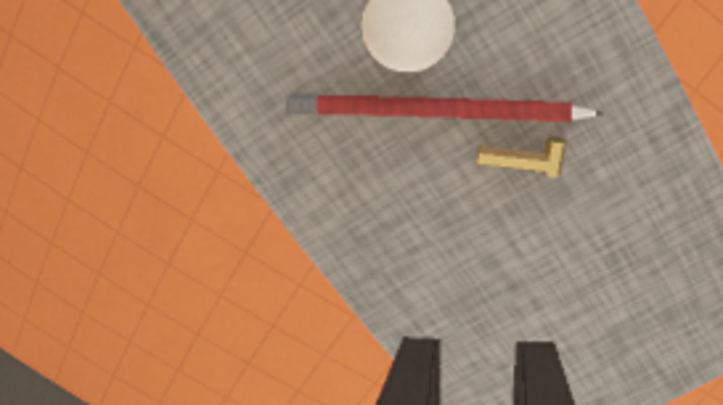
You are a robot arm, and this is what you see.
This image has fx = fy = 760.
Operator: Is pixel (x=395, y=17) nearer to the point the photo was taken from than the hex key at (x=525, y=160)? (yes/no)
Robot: yes
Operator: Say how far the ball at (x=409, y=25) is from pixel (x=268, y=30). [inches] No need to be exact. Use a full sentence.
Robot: The 3D distance between the ball at (x=409, y=25) and pixel (x=268, y=30) comes to 3 inches.
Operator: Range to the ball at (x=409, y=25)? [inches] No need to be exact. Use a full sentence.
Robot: In this image, the depth of the ball at (x=409, y=25) is roughly 12 inches.
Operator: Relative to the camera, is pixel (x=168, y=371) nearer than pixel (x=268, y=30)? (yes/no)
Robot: no
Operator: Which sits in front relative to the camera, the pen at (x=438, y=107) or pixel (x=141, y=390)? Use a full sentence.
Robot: Measured from the camera, the closer of the pen at (x=438, y=107) and pixel (x=141, y=390) is the pen at (x=438, y=107).
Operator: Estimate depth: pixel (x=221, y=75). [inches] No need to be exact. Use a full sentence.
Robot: Relative to the camera, pixel (x=221, y=75) sits at a depth of 14 inches.
